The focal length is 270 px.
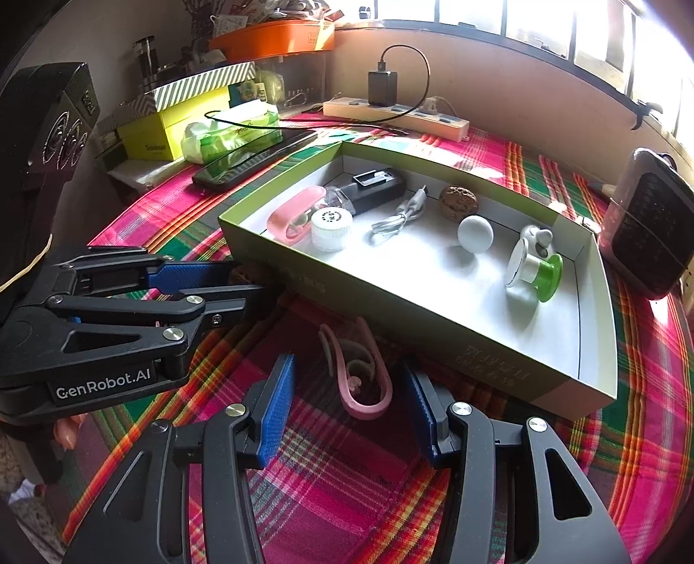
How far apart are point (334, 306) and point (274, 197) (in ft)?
0.324

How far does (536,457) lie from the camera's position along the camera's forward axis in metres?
0.048

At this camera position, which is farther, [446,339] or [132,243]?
[132,243]

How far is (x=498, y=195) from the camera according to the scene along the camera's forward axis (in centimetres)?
17.6

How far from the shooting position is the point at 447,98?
40.6cm

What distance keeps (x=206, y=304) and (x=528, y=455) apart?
12.9 centimetres

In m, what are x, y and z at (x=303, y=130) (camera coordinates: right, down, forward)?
(-0.055, -0.217, 0.312)

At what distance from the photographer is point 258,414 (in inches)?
2.95

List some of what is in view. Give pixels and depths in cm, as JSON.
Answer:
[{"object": "plaid cloth", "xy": [347, 469], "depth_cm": 9.6}, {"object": "open box", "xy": [434, 313], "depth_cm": 10.0}, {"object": "pink clip", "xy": [355, 382], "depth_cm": 10.7}]

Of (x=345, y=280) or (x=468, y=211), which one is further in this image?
(x=468, y=211)

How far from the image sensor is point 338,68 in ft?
1.535

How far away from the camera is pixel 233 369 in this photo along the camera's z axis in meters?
0.125

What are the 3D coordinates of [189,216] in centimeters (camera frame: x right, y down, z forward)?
(-14.8, -7.1, 21.7)

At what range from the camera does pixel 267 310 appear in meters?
0.136

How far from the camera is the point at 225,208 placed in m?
0.219

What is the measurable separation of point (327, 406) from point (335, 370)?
19 millimetres

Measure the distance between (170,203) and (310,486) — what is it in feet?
0.959
